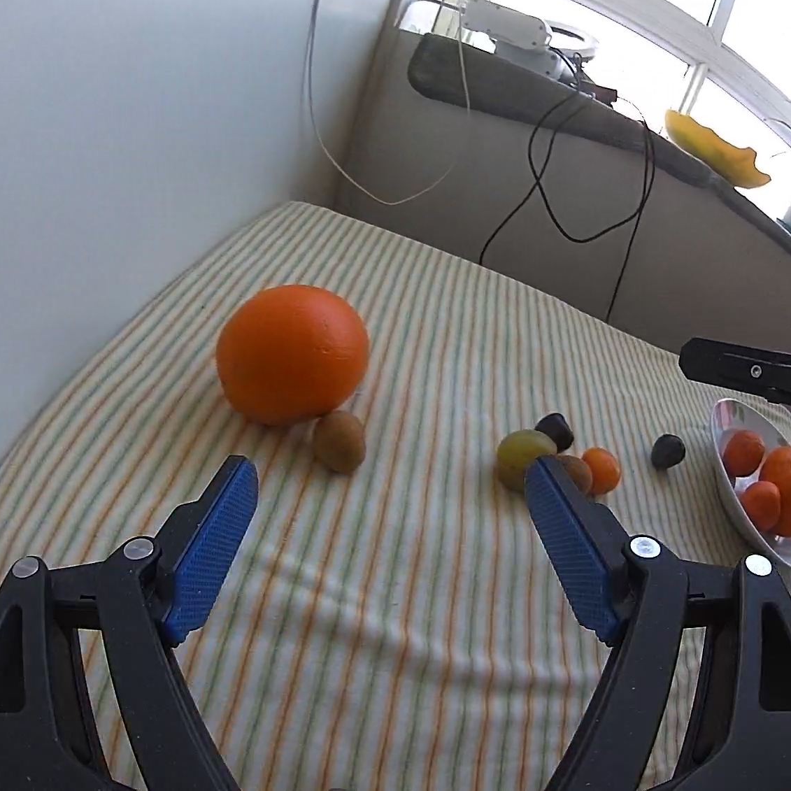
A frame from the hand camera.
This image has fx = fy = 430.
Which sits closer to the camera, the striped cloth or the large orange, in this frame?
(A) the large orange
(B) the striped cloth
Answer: B
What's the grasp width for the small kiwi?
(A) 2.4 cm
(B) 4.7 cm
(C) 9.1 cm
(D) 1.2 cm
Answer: A
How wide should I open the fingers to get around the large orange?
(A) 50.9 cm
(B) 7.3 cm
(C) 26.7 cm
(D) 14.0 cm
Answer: B
